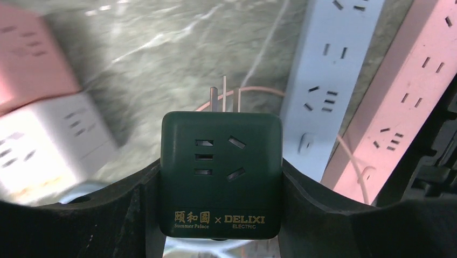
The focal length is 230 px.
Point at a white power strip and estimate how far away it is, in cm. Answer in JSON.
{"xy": [57, 145], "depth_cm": 14.5}
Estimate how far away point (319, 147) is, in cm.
18.4
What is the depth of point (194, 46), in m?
0.182
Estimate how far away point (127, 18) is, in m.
0.172
